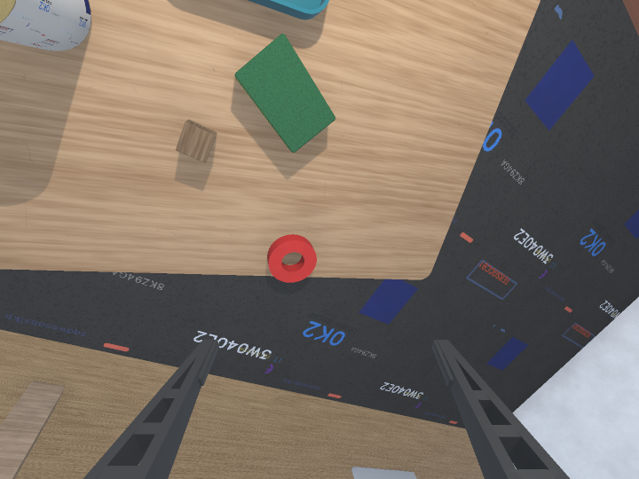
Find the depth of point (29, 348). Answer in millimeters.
Point (29, 348) appears at a camera distance of 1242 millimeters.
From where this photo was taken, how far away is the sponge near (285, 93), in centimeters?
From the viewpoint of this photo, the sponge near (285, 93) is 30.0 centimeters away.
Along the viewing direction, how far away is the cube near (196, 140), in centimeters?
The camera sees the cube near (196, 140) at a depth of 29.8 centimeters.
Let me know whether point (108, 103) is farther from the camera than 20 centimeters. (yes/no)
yes
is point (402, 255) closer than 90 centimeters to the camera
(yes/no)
yes
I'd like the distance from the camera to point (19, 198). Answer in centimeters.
From the viewpoint of this photo, point (19, 198) is 30.8 centimeters away.
